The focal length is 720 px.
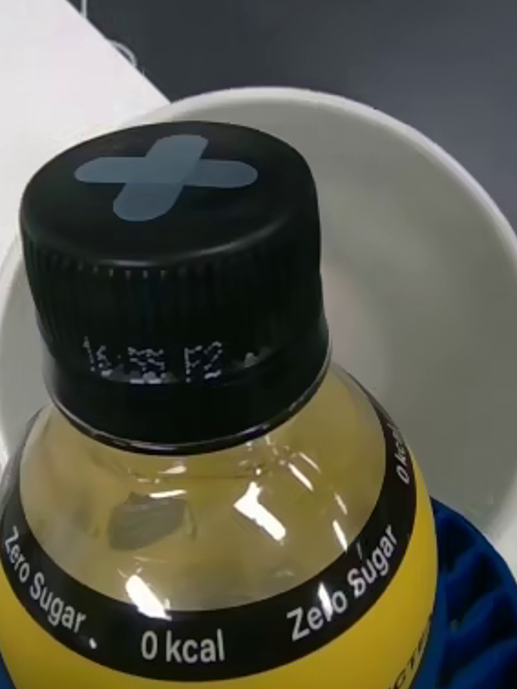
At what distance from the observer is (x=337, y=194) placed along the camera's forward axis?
0.34 m

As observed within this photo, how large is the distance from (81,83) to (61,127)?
3.7 cm

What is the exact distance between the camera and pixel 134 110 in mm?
508

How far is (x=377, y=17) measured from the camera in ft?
4.09

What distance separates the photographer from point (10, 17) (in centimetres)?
51.7

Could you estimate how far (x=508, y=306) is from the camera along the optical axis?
0.27m

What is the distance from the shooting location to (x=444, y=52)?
123.4 centimetres

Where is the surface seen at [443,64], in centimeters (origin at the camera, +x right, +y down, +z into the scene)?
(32.3, -49.0, 123.2)

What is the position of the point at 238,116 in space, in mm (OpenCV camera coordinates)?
(-8, -92, 283)

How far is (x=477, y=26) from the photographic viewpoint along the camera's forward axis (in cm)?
123.3

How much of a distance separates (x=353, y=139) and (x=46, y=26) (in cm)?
33.9

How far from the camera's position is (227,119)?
28.3 centimetres

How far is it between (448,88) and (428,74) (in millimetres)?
44

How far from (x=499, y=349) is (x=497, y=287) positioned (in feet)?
0.08

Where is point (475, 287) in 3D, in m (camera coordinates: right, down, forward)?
(0.089, -0.024, 0.297)

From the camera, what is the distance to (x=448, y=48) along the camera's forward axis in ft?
4.05

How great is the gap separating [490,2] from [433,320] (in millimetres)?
1118
